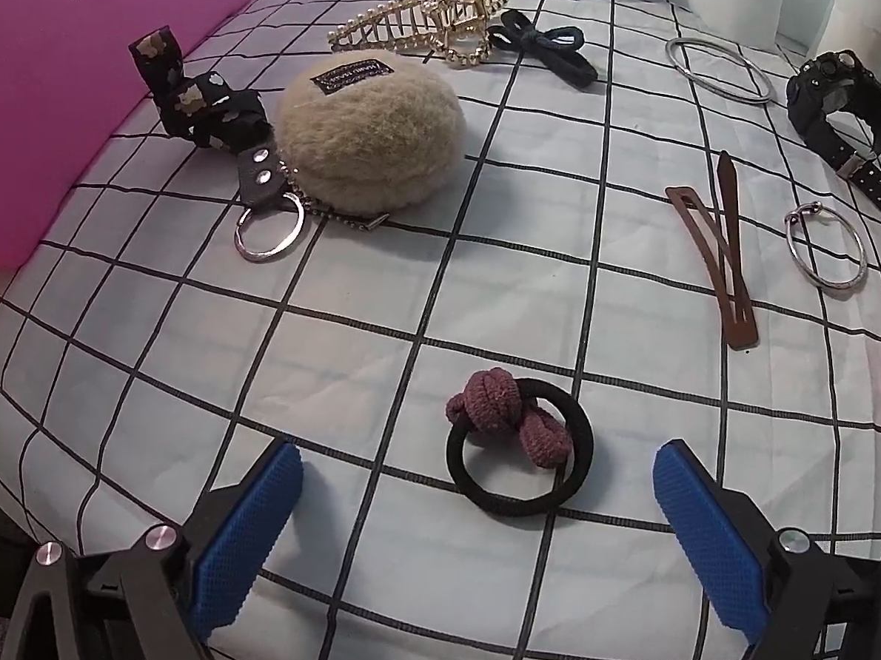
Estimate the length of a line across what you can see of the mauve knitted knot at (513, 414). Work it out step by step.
True size ≈ 3.0 cm
Edge pixels: (464, 389), (571, 444)
Size in pixels = √((571 − 464)² + (444 − 389)²) = 120 px
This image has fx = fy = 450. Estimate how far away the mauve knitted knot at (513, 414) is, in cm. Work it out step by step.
Distance from the camera = focal length × true size / size in pixels = 450 × 3.0 / 120 = 11.2 cm
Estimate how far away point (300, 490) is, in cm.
10.9
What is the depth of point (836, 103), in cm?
17.6
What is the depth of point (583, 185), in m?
0.16
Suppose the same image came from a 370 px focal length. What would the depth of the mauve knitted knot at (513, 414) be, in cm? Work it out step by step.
Distance from the camera = focal length × true size / size in pixels = 370 × 3.0 / 120 = 9.2 cm
